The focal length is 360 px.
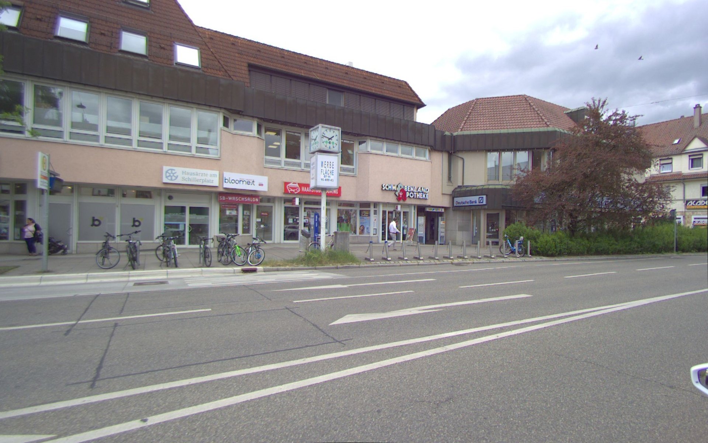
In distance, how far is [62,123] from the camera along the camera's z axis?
50.9 ft

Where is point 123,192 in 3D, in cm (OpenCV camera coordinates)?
(-1203, -156, 1871)

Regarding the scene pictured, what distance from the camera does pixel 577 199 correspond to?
65.9 feet

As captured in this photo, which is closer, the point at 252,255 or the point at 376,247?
the point at 252,255

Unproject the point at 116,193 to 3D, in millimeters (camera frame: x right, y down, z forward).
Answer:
(-11488, -1417, 17381)

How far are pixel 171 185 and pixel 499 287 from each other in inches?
612

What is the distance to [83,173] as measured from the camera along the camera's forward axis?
51.7 ft

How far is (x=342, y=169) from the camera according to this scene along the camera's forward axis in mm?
23734

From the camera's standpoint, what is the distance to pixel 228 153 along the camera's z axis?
19.2m

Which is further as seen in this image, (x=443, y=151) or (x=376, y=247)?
(x=443, y=151)

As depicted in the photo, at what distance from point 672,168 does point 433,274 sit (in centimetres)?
4807

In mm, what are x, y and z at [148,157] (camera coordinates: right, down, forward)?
(-9715, -2997, 16970)

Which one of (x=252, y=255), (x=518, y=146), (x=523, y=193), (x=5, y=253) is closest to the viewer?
(x=252, y=255)

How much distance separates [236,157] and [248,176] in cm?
120

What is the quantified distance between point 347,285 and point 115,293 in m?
4.99

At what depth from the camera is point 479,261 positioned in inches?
627

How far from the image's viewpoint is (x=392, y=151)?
2485cm

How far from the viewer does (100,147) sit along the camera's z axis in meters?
16.0

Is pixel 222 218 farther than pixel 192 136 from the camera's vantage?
Yes

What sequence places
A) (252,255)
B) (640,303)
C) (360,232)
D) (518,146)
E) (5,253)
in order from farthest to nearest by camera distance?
(518,146) > (360,232) > (5,253) > (252,255) > (640,303)

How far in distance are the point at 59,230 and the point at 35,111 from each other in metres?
4.93

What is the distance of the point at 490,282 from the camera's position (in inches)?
373

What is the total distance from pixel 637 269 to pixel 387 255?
887 centimetres
